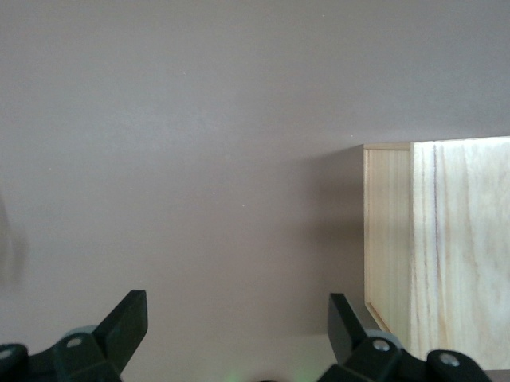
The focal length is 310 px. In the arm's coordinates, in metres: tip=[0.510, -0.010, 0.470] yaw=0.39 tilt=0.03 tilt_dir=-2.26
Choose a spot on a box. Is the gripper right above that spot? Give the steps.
Box: pixel (454, 239)
Where the gripper would land: (258, 200)
Offset right in the image ≈ 0.279 m
Offset up in the image ≈ -0.032 m
Image right, in the arm's axes = (cos(yaw), sin(yaw)) = (cos(0.39), sin(0.39)) = (0.925, 0.380)
Image up, in the arm's axes = (-sin(yaw), cos(yaw)) = (-0.380, 0.925)
Move = offset right * image right + offset up * image up = 0.279 * (0.925, 0.380) + (-0.032) * (-0.380, 0.925) = (0.270, 0.076) m
New position = tip + move = (0.510, -0.010) + (0.270, 0.076) = (0.780, 0.066) m
Length of the move = sqrt(0.270^2 + 0.076^2) = 0.280 m
Lined up (within 0.02 m)? 0.280 >= 0.02, so no
